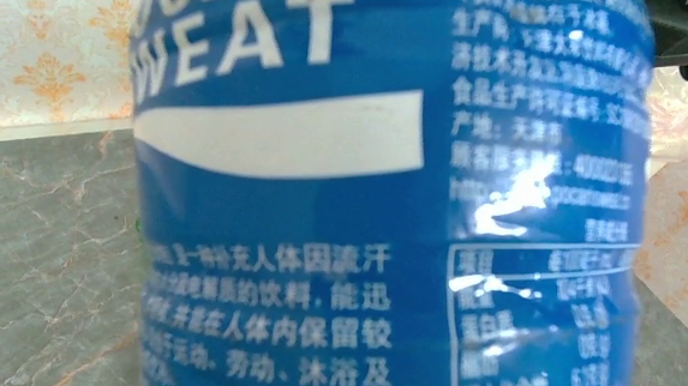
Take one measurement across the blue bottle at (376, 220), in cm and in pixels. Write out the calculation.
True size ~ 7.4 cm
Endpoints: (142, 220), (641, 220)
Apparent size = 641 - 142 = 499 px
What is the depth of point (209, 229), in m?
0.060
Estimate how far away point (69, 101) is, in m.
0.501
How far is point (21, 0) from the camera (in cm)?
41.6
